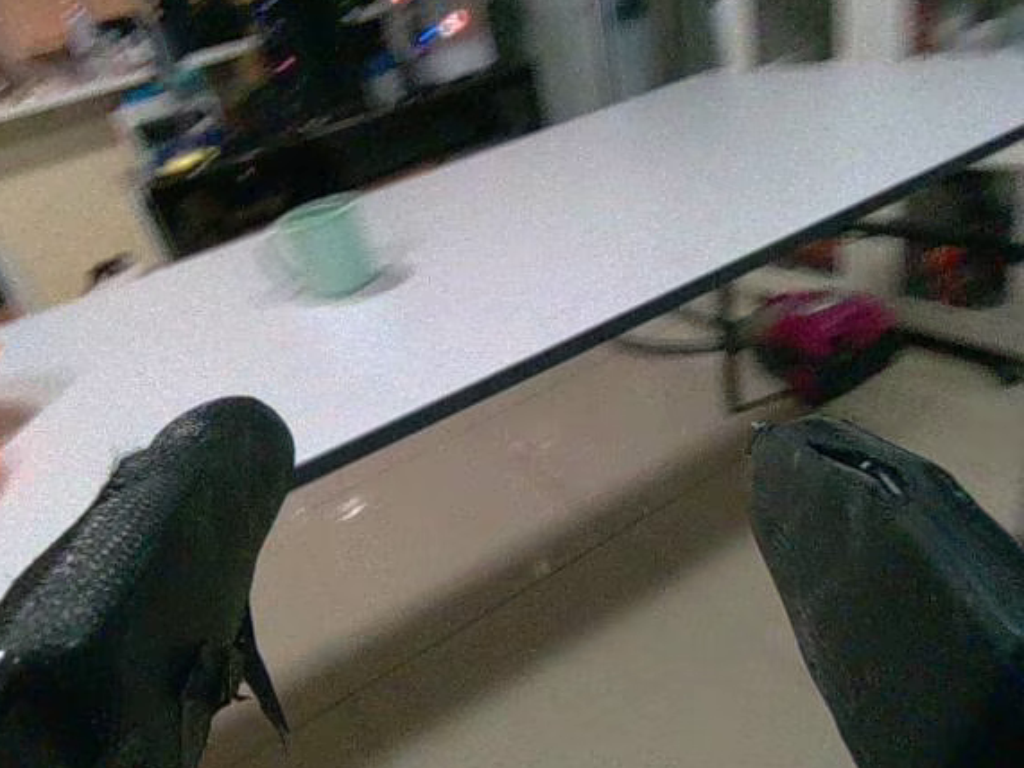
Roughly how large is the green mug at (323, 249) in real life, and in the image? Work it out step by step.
True size ≈ 8.0 cm
Edges: (284, 262), (364, 236)
Apparent size = √((364 - 284)² + (262 - 236)²) = 84 px
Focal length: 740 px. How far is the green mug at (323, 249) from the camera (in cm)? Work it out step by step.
Depth = focal length × true size / apparent size = 740 × 8.0 / 84 = 70.5 cm
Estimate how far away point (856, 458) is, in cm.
7.8
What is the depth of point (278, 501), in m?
0.10
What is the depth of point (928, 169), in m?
0.59
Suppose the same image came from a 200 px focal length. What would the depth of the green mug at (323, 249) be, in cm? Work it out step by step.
Depth = focal length × true size / apparent size = 200 × 8.0 / 84 = 19.0 cm
